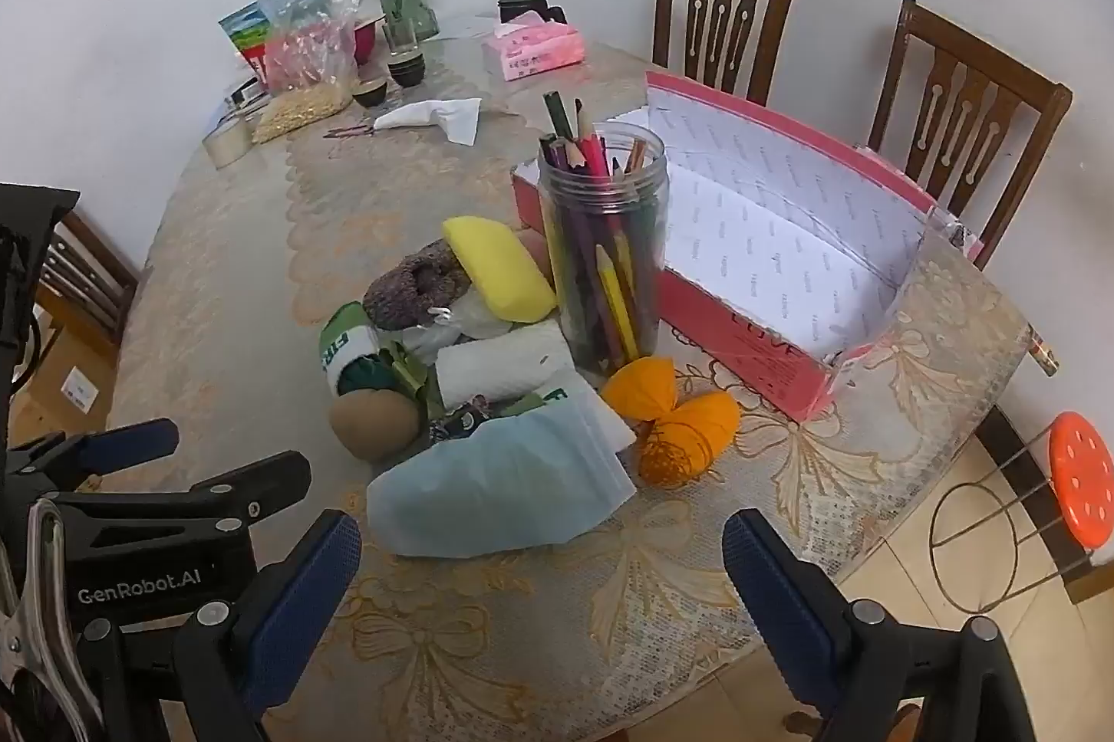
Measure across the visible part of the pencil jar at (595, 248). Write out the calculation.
Actual span ≈ 5.6 cm
Opposite edges: (548, 248), (664, 248)
Span in pixels = 664 - 548 = 116 px
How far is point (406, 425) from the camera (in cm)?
25.2
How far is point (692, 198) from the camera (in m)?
0.368
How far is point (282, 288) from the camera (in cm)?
38.2
